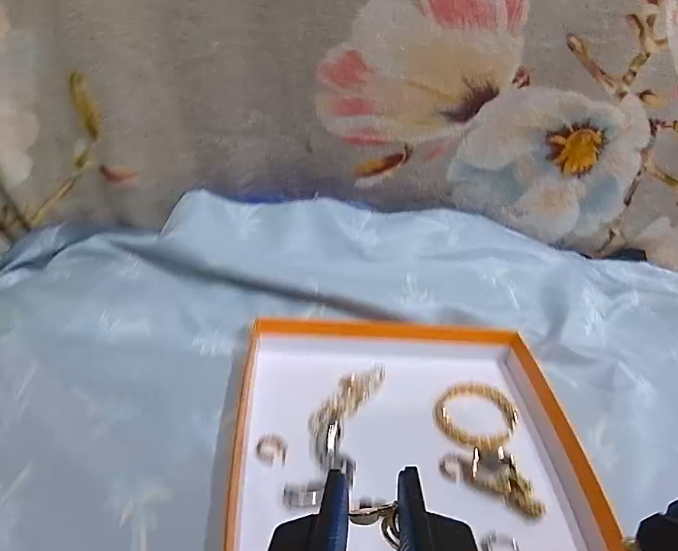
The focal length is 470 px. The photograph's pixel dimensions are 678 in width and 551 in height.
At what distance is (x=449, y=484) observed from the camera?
25.4 cm

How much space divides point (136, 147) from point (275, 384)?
0.26 metres

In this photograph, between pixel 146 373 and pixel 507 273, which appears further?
pixel 507 273

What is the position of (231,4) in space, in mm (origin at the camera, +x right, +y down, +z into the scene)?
(-90, -229, 338)

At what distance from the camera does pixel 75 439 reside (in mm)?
246

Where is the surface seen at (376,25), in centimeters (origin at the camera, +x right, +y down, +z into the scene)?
(2.8, -21.3, 35.7)

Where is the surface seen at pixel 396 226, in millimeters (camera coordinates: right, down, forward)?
(52, -46, 432)

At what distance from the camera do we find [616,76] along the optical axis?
36.9cm

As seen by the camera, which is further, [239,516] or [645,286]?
[645,286]

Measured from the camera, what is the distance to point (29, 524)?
189 mm

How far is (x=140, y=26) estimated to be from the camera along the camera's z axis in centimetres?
33.8

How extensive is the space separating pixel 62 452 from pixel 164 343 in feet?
0.40

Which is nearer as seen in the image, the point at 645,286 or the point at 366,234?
the point at 366,234

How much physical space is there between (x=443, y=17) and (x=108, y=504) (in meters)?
0.42

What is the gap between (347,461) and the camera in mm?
261

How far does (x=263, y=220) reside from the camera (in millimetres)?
424

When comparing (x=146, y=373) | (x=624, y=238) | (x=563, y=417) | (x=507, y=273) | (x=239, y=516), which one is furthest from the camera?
(x=624, y=238)

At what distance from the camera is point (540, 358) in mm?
368

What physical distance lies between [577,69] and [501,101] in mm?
83

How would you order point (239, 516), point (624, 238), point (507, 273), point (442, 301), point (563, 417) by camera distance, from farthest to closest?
point (624, 238)
point (507, 273)
point (442, 301)
point (563, 417)
point (239, 516)

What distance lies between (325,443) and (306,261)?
173 mm

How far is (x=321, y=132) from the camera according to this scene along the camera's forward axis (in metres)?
0.42

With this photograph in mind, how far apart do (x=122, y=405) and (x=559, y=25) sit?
0.46 metres
